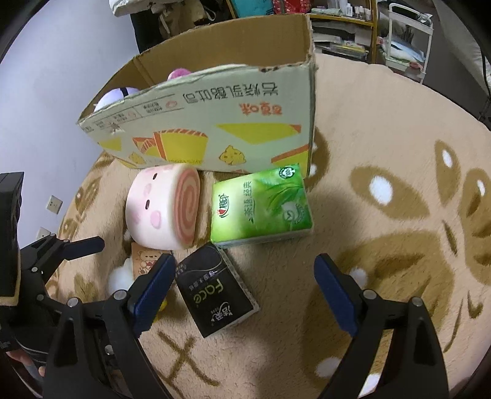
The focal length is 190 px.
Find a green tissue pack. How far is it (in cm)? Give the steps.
Location: (261, 207)
Edge pixels: (211, 218), (306, 198)
Size in pixels = √((306 − 211)² + (218 − 198)²) = 97 px
True size ≈ 7.0 cm
Depth = focal length × true size ÷ size in pixels = 190 × 7.0 ÷ 97 = 13.7 cm
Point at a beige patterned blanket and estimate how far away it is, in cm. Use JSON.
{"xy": [399, 184], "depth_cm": 13.6}
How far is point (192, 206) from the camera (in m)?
0.17
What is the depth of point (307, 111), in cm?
9.4
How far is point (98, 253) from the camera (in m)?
0.20
